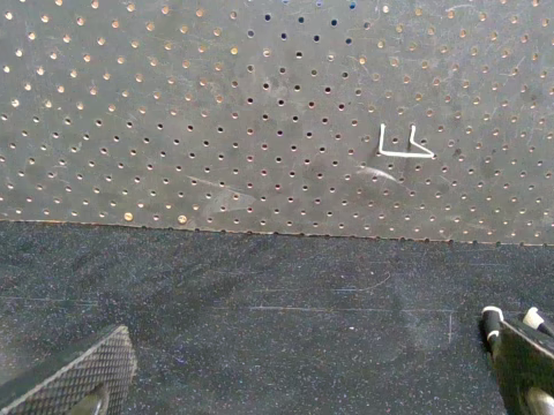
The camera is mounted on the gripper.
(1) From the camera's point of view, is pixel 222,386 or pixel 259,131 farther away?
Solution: pixel 259,131
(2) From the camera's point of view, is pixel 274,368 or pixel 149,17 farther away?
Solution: pixel 149,17
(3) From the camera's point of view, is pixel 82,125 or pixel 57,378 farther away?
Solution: pixel 82,125
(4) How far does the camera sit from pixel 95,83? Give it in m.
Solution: 0.321
